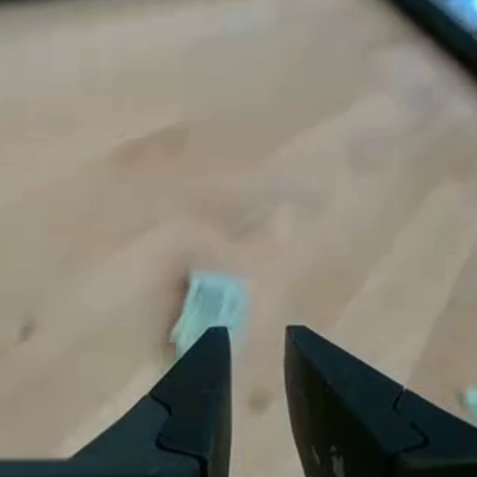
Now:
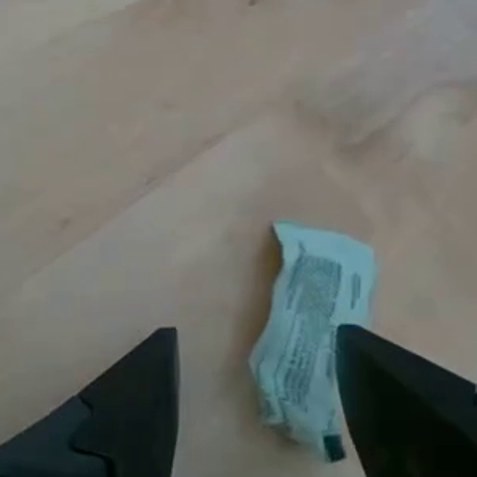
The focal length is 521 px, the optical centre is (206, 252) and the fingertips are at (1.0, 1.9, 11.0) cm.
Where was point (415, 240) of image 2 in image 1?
[272, 282]
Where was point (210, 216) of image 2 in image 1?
[151, 264]
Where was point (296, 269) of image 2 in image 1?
[198, 293]
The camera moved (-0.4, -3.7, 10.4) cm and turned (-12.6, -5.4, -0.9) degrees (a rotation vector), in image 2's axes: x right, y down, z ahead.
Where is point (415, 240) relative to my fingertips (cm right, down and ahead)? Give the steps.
Match in image 1: (272, 282)
Lens distortion: small
Corrected for the turn = (272, 282) rotated by (12.6, 5.4, 0.9) degrees = (324, 168)
Shift in x = 324 - 415 = -91 px
Pixels from centre = 324 - 206 = 118 px
Depth = (focal length * move right - pixels from centre * move ahead) / shift = (521 * (-0.4) - 118 * 10.4) / (-91) = (-208.4 - 1227.2) / (-91) = -1435.6 / (-91) = 15.8 cm
Right of the camera = (x - centre x) * depth / focal length = (415 - 206) * 15.8 / 521 = 6.3 cm
Down from the camera = (y - centre y) * depth / focal length = (240 - 252) * 15.8 / 521 = -0.4 cm
Offset = (right, down, depth) - fingertips = (6.3, -0.4, 15.8) - (1.0, 1.9, 11.0) = (5.3, -2.3, 4.8) cm
Would closing now pinch that exact spot? no
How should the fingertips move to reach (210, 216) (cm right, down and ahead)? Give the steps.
Match in image 1: (151, 264)
Lens distortion: small
Corrected for the turn = (151, 264) rotated by (12.6, 5.4, 0.9) degrees = (201, 148)
Shift in y = 148 - 216 = -68 px
Pixels from centre = 148 - 252 = -104 px
Depth = (focal length * move down - pixels from centre * move ahead) / shift = (521 * (-3.7) - (-104) * 10.4) / (-68) = (-1927.7 - (-1081.6)) / (-68) = -846.1 / (-68) = 12.4 cm
Right of the camera = (x - centre x) * depth / focal length = (210 - 206) * 12.4 / 521 = 0.1 cm
Down from the camera = (y - centre y) * depth / focal length = (216 - 252) * 12.4 / 521 = -0.9 cm
Offset = (right, down, depth) - fingertips = (0.1, -0.9, 12.4) - (1.0, 1.9, 11.0) = (-0.9, -2.8, 1.4) cm
Would closing now pinch that exact spot? no
